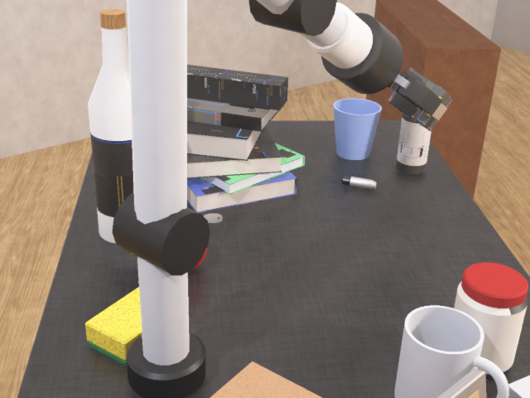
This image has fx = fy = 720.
- the cup @ (355,127) z-depth: 1198 millimetres
- more distant: the jar @ (494,309) or the bottle @ (112,123): The bottle
- the plug @ (359,182) depth from viewpoint: 1131 millimetres
- deeper of the surface at (460,137) and the surface at (214,188): The surface at (460,137)
- the surface at (151,183) distance from lens: 617 millimetres
- the surface at (421,384) distance from lens: 679 millimetres
- further back: the surface at (130,182) or the surface at (95,23): The surface at (95,23)
- the surface at (343,123) camera distance: 1204 millimetres
